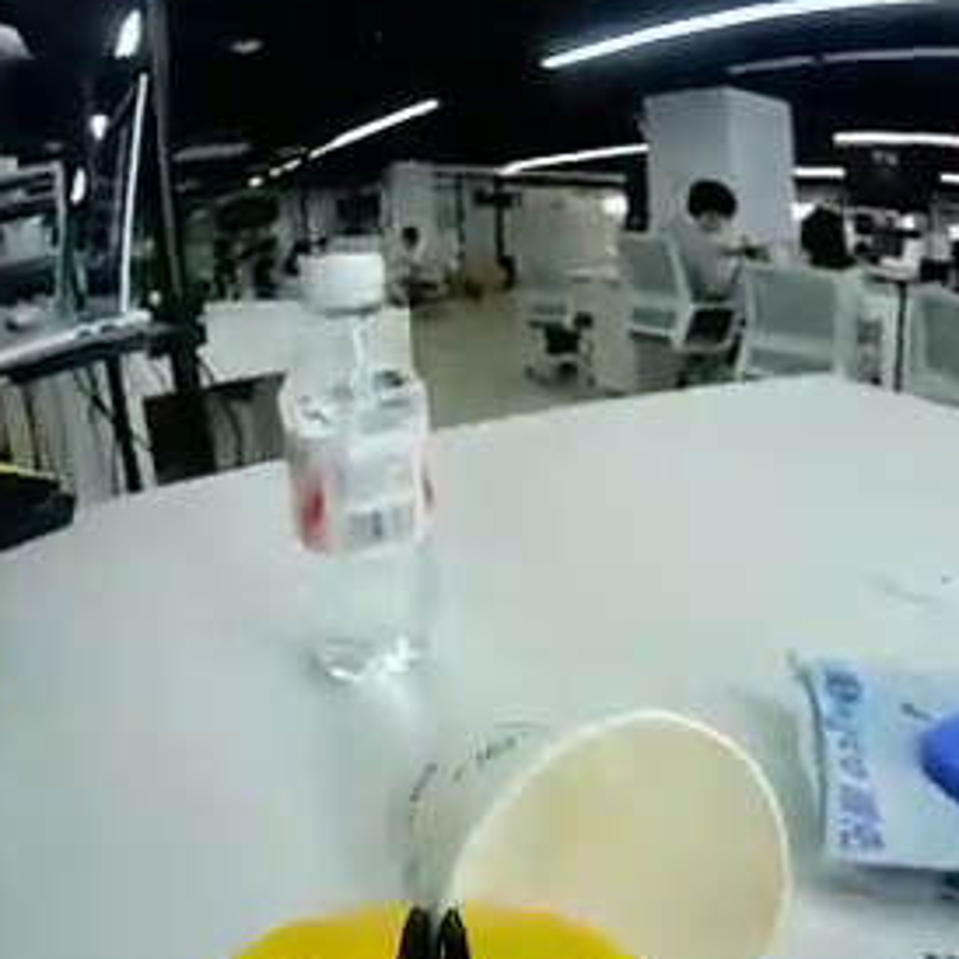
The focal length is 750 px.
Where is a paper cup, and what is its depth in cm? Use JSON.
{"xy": [638, 827], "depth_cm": 12.1}
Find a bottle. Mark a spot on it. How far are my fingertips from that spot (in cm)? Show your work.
Where the fingertips would meet: at (491, 880), depth ≈ 12.8 cm
Bottle: at (358, 407), depth ≈ 27.2 cm
Ahead = object depth - fingertip depth = 27.2 - 12.8 = 14.4 cm
Right of the fingertips ≈ -3.7 cm
Down from the fingertips ≈ -11.8 cm
Straight-line distance = sqrt(ahead^2 + right^2 + down^2) = sqrt(14.4^2 + (-3.7)^2 + (-11.8)^2) = 19.0 cm
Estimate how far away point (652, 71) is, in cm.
452.3
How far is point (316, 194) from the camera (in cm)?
505.1
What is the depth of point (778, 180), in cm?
461.8
